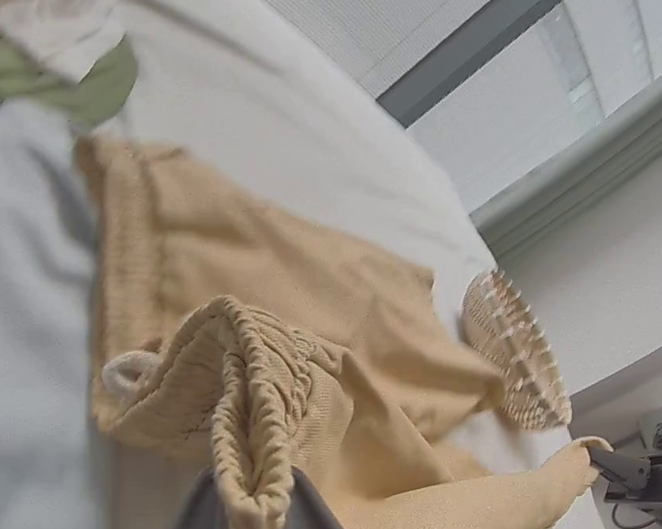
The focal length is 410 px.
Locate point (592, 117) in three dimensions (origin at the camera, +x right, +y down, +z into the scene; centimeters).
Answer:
(119.2, -63.5, 165.9)

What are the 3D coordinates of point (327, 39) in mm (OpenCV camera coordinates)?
(12, -735, 1246)

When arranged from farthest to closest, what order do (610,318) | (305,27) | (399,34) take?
(610,318) → (399,34) → (305,27)

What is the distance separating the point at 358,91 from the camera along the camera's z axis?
1119mm

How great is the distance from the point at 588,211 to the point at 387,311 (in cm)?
202.2

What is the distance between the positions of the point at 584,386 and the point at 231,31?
2021 mm

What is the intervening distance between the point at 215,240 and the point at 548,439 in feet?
2.751

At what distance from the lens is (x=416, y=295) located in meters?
0.471

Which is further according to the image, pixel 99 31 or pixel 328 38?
pixel 328 38

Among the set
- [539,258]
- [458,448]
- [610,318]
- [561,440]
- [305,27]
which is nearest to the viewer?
[458,448]

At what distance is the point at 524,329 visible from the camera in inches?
29.76

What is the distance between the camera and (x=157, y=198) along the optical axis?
200mm

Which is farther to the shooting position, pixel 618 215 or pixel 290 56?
pixel 618 215

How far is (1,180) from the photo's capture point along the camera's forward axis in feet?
0.448

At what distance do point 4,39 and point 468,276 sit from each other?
2.862 ft

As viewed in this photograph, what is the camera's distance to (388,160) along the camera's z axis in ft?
2.873

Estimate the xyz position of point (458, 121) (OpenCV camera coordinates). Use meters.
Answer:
(0.503, -0.542, 1.534)

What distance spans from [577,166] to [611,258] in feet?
1.588

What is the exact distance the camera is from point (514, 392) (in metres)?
0.538

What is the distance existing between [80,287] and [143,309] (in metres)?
0.032

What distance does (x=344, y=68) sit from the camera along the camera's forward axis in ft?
4.441

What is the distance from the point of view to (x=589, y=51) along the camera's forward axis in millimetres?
1402
